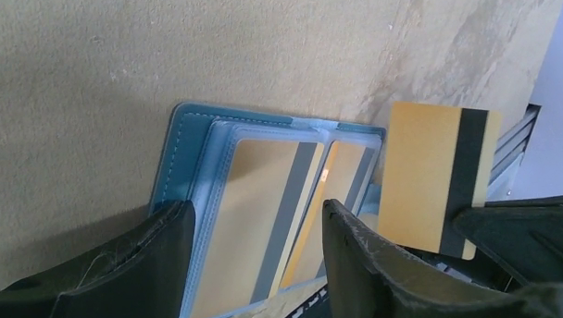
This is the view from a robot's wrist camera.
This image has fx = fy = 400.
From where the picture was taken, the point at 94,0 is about 10.5 cm away.
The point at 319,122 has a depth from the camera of 20.2 cm.
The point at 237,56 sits 14.8 cm from the camera.
